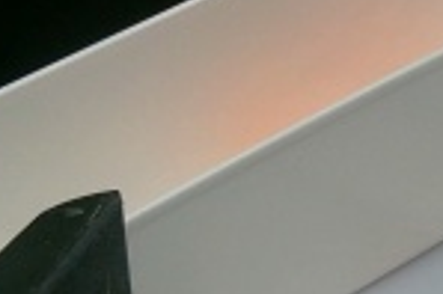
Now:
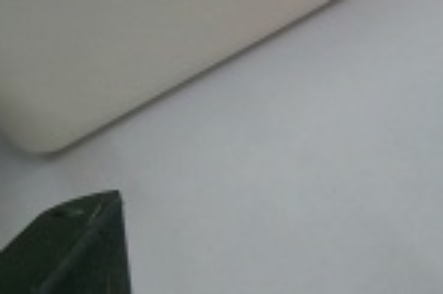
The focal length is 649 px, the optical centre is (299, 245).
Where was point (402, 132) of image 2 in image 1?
out of view
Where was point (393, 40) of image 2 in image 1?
out of view
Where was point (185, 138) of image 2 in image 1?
out of view
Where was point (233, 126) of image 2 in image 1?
out of view
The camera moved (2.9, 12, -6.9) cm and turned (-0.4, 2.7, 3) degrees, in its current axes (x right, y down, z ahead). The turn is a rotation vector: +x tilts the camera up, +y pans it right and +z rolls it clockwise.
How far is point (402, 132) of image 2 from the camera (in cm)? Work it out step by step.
In image 1: out of view, so can't triangulate
Depth ≈ 26.9 cm
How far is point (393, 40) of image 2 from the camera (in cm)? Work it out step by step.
In image 1: out of view, so can't triangulate
Depth ≈ 31.1 cm
